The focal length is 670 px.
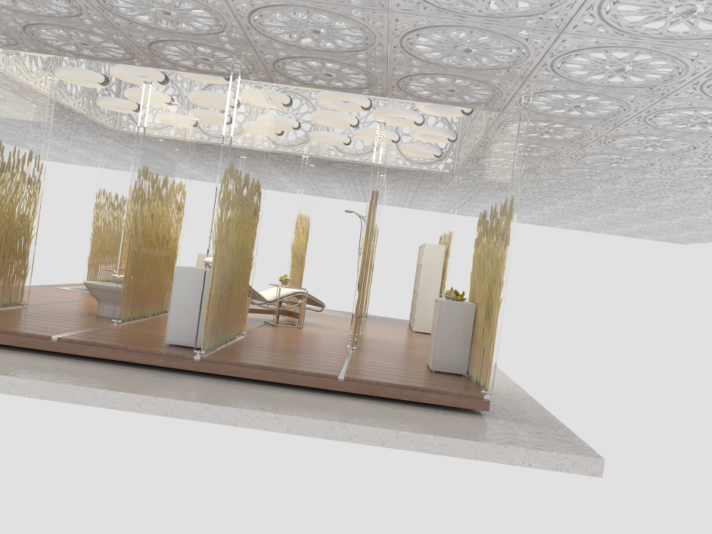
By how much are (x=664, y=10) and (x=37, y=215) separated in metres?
6.58

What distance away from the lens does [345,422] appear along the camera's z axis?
4779mm

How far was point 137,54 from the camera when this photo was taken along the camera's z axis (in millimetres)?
6901

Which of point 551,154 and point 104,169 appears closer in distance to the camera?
point 551,154

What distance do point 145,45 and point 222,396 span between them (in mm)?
3576

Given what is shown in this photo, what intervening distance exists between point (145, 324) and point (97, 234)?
5460 mm

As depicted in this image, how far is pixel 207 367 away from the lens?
18.8 feet

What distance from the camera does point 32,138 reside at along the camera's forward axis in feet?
24.0

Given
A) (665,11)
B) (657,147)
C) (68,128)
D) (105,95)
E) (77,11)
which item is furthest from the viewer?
(68,128)

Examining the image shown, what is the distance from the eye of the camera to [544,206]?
581 inches

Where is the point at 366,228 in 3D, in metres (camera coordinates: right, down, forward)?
(0.13, -0.46, 7.94)

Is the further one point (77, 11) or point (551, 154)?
point (551, 154)

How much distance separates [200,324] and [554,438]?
10.1ft

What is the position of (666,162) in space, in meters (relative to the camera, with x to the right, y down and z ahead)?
(4.00, -1.35, 8.58)

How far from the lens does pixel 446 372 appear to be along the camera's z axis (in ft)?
22.3

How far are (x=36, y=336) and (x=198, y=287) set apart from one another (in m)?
1.42

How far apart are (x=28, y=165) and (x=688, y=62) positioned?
6465 mm

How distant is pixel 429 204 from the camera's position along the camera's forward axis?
17508 mm

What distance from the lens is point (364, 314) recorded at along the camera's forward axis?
11876mm

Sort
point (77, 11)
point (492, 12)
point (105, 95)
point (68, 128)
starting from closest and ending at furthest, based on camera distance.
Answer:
point (492, 12) → point (77, 11) → point (105, 95) → point (68, 128)

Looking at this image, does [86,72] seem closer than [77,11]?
No

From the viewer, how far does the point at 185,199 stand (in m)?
8.84

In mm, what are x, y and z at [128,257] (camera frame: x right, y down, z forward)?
(-2412, -99, 7151)
